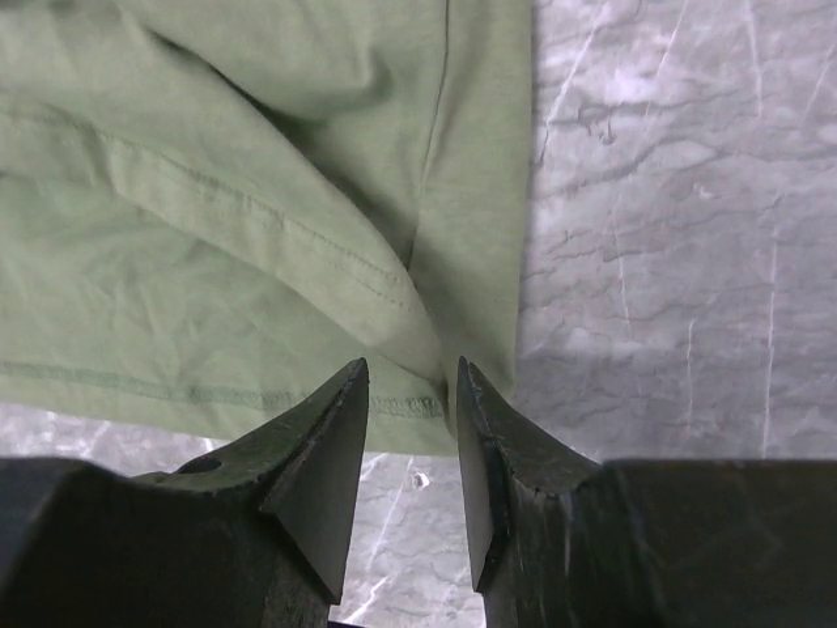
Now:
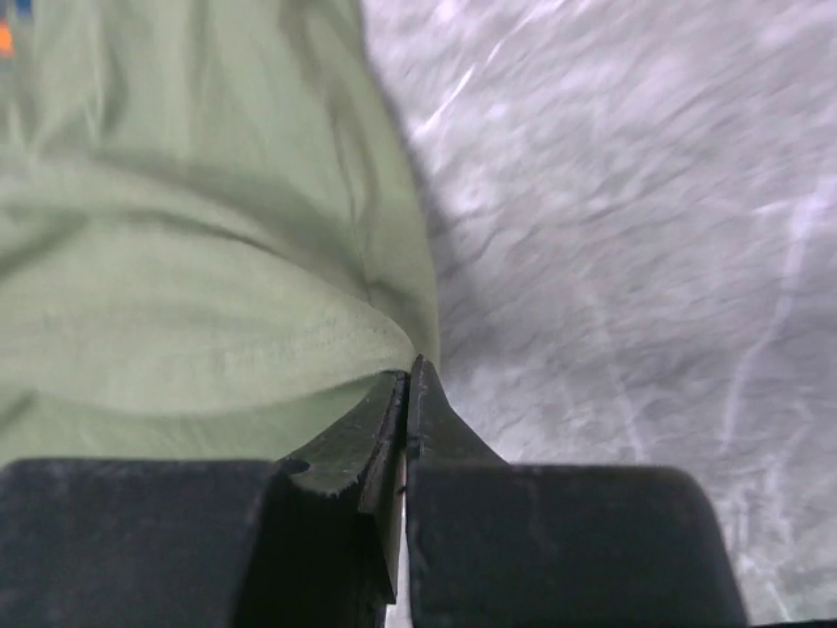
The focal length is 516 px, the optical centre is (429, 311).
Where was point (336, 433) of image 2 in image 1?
on the gripper
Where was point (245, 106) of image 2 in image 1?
out of view
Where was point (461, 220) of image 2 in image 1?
[615, 112]
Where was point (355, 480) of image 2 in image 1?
on the gripper
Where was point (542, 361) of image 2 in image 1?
[668, 341]
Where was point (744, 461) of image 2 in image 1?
out of view
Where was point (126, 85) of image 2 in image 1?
out of view
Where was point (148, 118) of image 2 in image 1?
out of view
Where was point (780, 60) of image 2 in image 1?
out of view
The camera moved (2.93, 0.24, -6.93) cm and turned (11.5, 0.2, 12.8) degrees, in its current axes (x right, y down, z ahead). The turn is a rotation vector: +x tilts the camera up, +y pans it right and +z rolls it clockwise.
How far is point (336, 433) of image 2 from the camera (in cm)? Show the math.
Match in image 1: it moves with the camera, so can't triangulate
Estimated depth ≈ 9.3 cm
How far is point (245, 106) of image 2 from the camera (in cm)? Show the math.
Match in image 1: out of view, so can't triangulate
Estimated depth ≈ 24.6 cm
